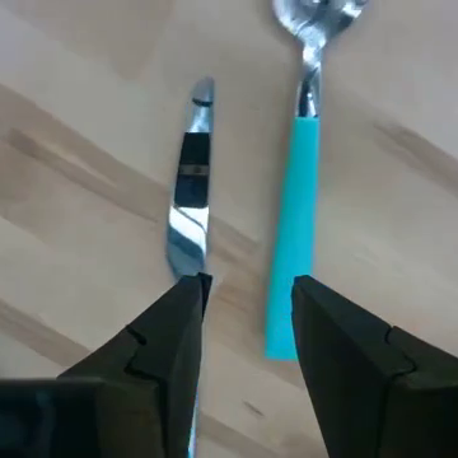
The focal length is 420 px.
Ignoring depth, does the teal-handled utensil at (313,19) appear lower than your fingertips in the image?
No.
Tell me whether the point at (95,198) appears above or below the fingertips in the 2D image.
Above.
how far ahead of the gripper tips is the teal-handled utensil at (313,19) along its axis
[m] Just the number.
0.083
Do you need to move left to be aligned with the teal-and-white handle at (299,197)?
No.
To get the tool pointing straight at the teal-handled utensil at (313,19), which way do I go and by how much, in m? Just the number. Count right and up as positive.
(+0.027, +0.076)
